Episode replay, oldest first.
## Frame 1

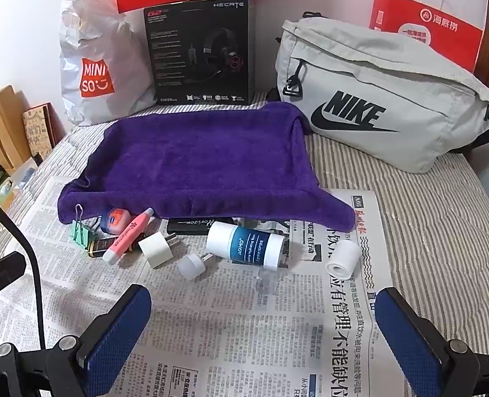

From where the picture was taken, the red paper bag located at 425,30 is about 33.0 centimetres away.
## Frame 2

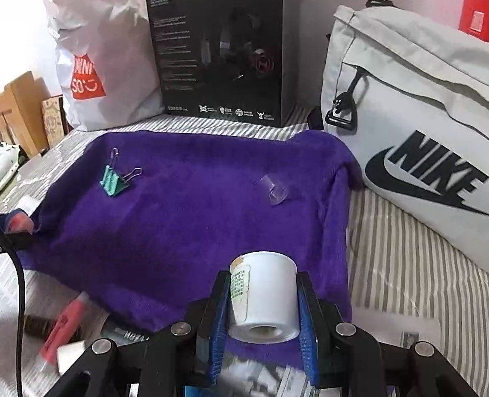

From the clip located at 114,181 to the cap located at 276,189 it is 19.0 centimetres.
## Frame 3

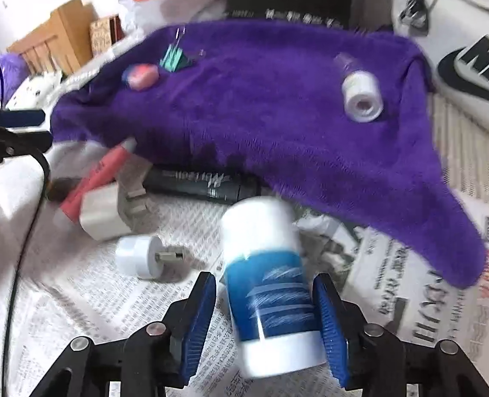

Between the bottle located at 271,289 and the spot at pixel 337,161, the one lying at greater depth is the spot at pixel 337,161.
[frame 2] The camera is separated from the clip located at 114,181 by 28.7 centimetres.
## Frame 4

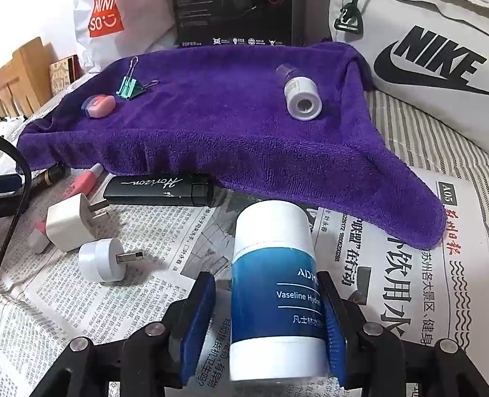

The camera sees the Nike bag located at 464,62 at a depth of 15.7 centimetres.
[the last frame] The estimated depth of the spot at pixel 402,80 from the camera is 22.2 centimetres.
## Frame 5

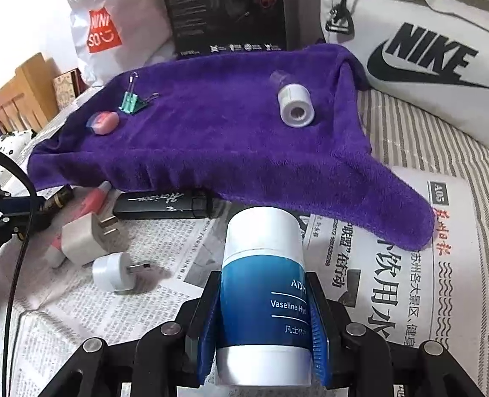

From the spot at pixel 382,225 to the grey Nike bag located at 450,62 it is 18.7 centimetres.
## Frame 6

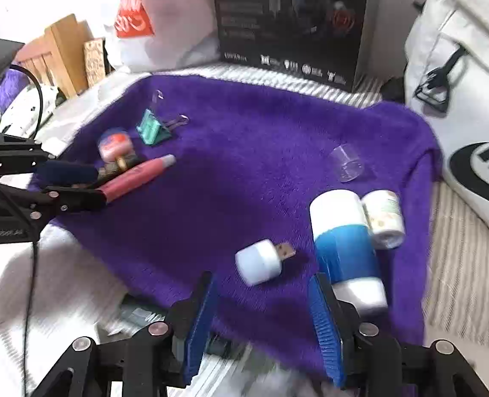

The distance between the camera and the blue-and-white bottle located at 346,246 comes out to 13.6 centimetres.
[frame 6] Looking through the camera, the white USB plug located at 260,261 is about 15.0 centimetres away.
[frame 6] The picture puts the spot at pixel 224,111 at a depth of 27.4 centimetres.
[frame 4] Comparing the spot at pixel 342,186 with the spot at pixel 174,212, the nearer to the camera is the spot at pixel 342,186.
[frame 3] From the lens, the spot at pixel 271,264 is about 10.1 centimetres away.
